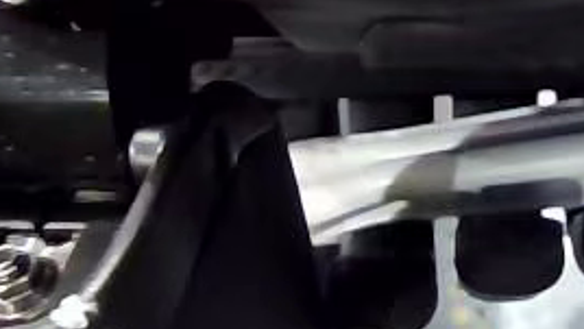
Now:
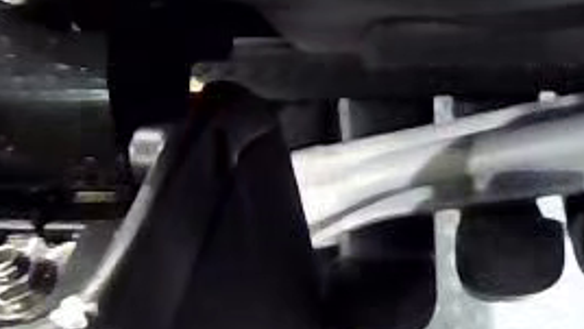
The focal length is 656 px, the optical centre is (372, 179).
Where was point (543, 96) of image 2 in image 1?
moved
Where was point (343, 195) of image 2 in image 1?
moved
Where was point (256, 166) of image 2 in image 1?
on the gripper
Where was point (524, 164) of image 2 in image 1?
moved
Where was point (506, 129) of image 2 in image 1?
moved
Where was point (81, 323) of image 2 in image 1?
on the gripper
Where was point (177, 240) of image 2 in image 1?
on the gripper
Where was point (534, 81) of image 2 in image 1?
on the gripper
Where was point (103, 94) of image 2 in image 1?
on the gripper
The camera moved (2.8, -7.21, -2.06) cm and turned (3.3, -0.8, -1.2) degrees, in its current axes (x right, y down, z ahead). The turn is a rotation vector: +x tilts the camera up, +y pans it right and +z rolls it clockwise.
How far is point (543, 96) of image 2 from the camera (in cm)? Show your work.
Same point in image 1: it moved, so can't triangulate
Depth by eye ≈ 9.6 cm
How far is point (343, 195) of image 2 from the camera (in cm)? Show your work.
Same point in image 1: it moved, so can't triangulate
Depth by eye ≈ 10.2 cm
